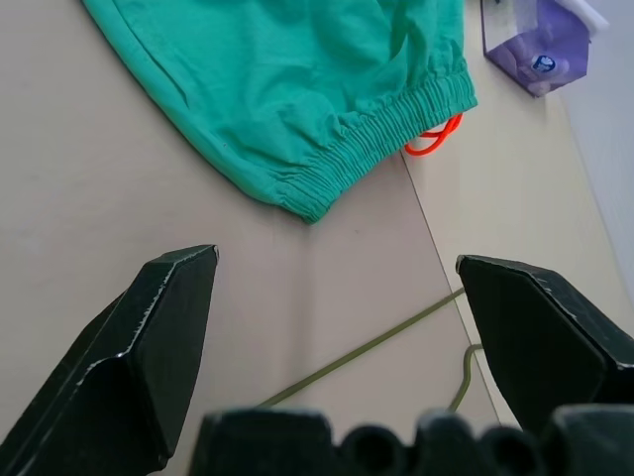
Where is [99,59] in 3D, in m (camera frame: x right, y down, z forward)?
(-0.092, -0.077, 0.168)

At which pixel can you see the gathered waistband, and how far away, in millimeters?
(386, 128), 237 millimeters

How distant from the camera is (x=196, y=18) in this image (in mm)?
200

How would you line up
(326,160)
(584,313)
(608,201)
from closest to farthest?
(584,313) < (326,160) < (608,201)

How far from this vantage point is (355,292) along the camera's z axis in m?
0.233

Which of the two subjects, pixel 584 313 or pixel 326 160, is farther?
pixel 326 160

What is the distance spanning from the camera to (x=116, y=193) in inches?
6.27

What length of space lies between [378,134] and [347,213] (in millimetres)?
51

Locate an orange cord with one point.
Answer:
(453, 125)

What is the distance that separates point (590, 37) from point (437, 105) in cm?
36.2

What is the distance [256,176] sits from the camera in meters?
0.195

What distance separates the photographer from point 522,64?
43.6 centimetres

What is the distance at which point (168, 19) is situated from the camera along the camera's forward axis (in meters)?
0.189

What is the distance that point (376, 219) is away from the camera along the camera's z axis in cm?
26.1

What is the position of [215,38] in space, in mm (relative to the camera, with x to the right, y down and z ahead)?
(-51, -105, 206)

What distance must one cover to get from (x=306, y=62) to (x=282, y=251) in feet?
0.389

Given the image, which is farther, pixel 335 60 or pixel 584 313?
pixel 335 60

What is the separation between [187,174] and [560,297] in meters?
0.156

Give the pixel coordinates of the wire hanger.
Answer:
(366, 347)

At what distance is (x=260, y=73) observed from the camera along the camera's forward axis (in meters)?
0.210
